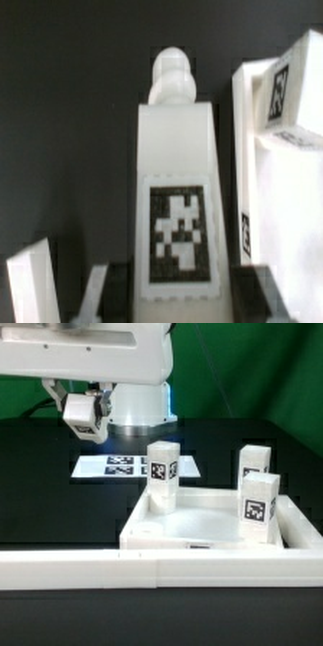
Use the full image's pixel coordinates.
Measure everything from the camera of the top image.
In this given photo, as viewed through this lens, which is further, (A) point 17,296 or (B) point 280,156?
(B) point 280,156

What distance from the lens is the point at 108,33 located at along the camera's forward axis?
8.67 inches

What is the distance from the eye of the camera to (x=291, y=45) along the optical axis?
21.4cm

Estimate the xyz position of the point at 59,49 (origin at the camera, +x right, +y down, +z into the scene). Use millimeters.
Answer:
(-101, -60, 222)

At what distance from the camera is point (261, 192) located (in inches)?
8.37

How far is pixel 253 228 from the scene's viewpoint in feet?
0.612

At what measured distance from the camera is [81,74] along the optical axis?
0.221 m

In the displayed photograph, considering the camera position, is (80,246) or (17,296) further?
(80,246)

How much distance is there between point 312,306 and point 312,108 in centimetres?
14.0

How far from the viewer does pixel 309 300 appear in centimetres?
21.1

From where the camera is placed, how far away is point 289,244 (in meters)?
0.212

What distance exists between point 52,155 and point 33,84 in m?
0.043

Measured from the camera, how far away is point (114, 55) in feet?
0.722

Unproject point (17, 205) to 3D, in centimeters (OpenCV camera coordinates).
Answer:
(-14.2, 2.5, 22.2)

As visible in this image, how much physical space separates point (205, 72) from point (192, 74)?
12mm

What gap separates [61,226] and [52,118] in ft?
0.195

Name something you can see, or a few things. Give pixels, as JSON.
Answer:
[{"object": "leg", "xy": [176, 202]}]
